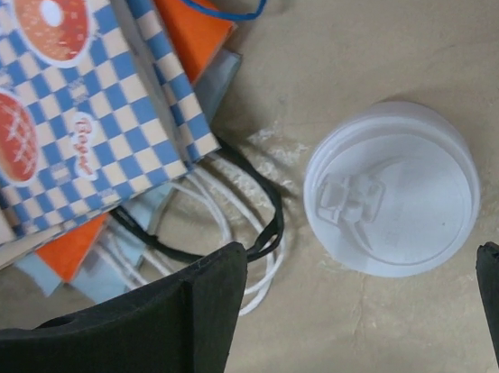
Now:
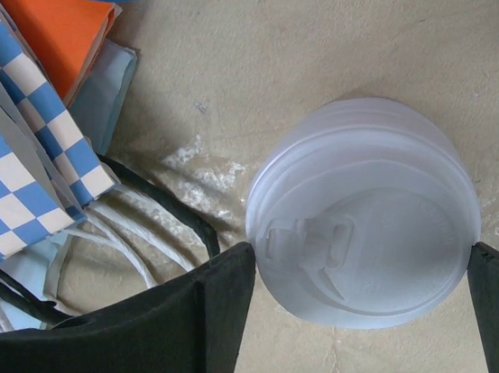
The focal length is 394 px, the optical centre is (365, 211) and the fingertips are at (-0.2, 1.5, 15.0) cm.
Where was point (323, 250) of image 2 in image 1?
[360, 206]
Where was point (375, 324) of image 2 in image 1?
[395, 271]
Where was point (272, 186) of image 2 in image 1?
[327, 155]
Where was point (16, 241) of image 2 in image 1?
[146, 182]
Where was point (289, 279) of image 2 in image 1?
[333, 227]
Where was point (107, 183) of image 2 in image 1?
[212, 146]
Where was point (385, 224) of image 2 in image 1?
[409, 189]
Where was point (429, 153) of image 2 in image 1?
[445, 138]
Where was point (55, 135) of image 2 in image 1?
[182, 110]
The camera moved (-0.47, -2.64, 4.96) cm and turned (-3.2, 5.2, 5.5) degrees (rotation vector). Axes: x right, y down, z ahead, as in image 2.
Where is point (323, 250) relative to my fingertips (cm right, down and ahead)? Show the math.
Match in image 1: (360, 206)
Lens distortion: small
Corrected for the turn = (360, 206) rotated by (3.2, -5.2, -5.5) degrees = (323, 186)
Parallax in y = 186 - 250 = -64 px
Pixels from centre = 186 - 211 = -25 px
Depth = (focal length × move down - pixels from centre × move ahead) / parallax = (394 × (-2.64) - (-25) × 4.96) / (-64) = (-1040.16 - (-124)) / (-64) = -916.16 / (-64) = 14.3 cm
Right of the camera = (x - centre x) × depth / focal length = (323 - 365) × 14.3 / 394 = -1.5 cm
Down from the camera = (y - centre y) × depth / focal length = (250 - 211) × 14.3 / 394 = 1.4 cm
Offset = (right, down, depth) - fingertips = (-1.5, 1.4, 14.3) - (-0.2, 1.5, 15.0) = (-1.3, -0.1, -0.7) cm
Between the fingers? yes
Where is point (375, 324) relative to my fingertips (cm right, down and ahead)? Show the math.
Match in image 1: (395, 271)
Lens distortion: small
Corrected for the turn = (395, 271) rotated by (3.2, -5.2, -5.5) degrees = (364, 247)
Parallax in y = 247 - 324 = -77 px
Pixels from centre = 247 - 211 = 36 px
Depth = (focal length × move down - pixels from centre × move ahead) / parallax = (394 × (-2.64) - 36 × 4.96) / (-77) = (-1040.16 - 178.56) / (-77) = -1218.72 / (-77) = 15.8 cm
Right of the camera = (x - centre x) × depth / focal length = (375 - 365) × 15.8 / 394 = 0.4 cm
Down from the camera = (y - centre y) × depth / focal length = (324 - 211) × 15.8 / 394 = 4.5 cm
Offset = (right, down, depth) - fingertips = (0.4, 4.5, 15.8) - (-0.2, 1.5, 15.0) = (0.6, 3.0, 0.8) cm
Between the fingers? no
